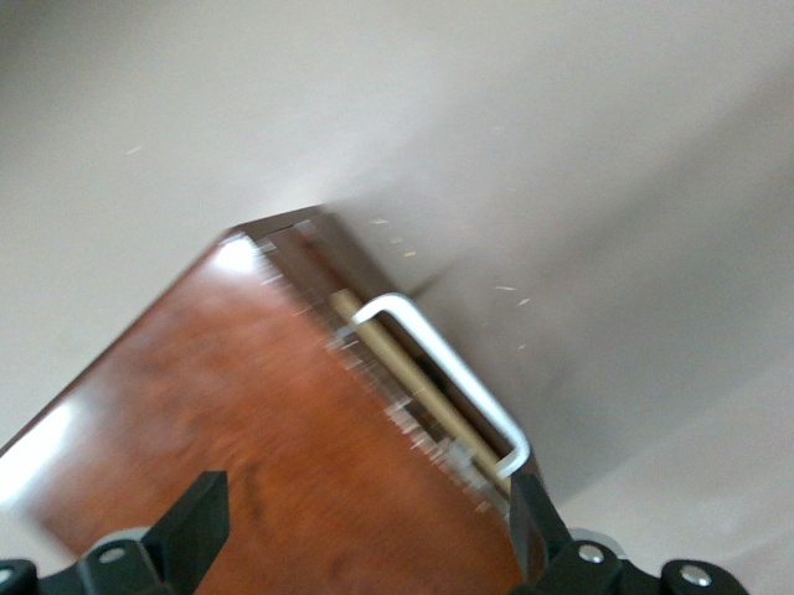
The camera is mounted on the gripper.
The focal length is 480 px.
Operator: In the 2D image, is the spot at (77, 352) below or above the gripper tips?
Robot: above
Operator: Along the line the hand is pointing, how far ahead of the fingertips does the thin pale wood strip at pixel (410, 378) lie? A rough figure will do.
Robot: 17 centimeters
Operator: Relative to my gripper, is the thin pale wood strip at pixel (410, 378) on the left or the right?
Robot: right
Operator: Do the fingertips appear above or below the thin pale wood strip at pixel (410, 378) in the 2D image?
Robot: below
